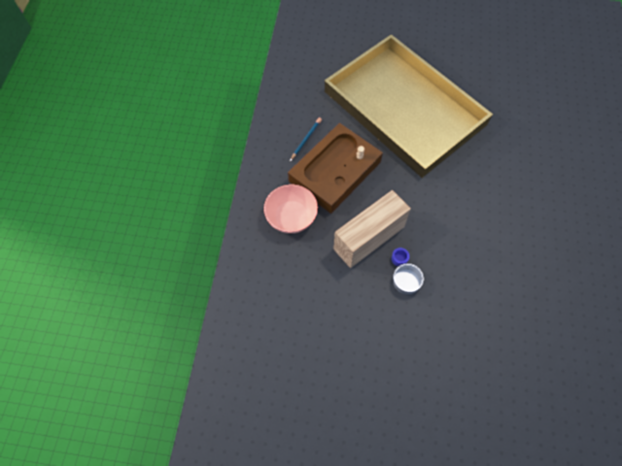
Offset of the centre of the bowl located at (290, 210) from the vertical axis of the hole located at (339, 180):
122 millimeters
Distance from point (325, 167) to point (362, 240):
223 millimeters
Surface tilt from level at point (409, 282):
0°
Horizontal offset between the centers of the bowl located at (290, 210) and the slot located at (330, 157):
151 millimeters
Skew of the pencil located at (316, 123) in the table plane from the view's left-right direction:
60°
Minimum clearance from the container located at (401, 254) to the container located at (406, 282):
6 millimeters
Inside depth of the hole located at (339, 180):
7 millimeters
